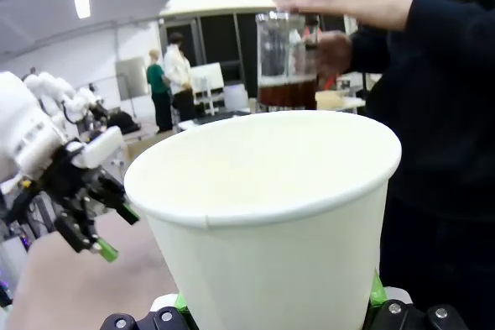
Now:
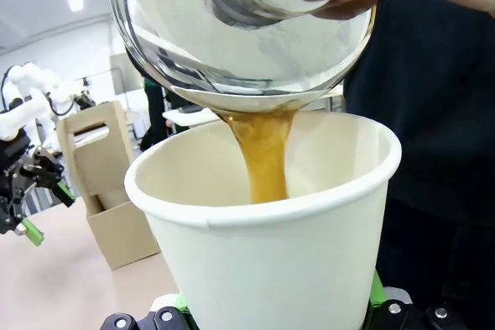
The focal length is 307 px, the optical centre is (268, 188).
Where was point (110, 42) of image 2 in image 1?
[116, 48]
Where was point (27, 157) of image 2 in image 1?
[94, 181]
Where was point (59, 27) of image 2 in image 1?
[66, 33]
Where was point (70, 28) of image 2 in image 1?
[76, 34]
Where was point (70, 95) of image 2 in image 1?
[84, 104]
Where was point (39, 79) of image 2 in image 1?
[54, 88]
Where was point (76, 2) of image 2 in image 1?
[84, 9]
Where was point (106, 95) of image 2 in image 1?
[113, 101]
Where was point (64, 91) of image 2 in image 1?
[79, 100]
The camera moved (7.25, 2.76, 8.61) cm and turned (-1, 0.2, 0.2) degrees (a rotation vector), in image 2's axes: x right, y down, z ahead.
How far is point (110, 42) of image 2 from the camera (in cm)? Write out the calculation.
Match in image 1: (116, 48)
Lens distortion: too large to triangulate
Estimated depth ≈ 510.4 cm
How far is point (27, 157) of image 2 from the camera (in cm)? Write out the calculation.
Match in image 1: (94, 181)
Lens distortion: too large to triangulate
Estimated depth ≈ 33.5 cm
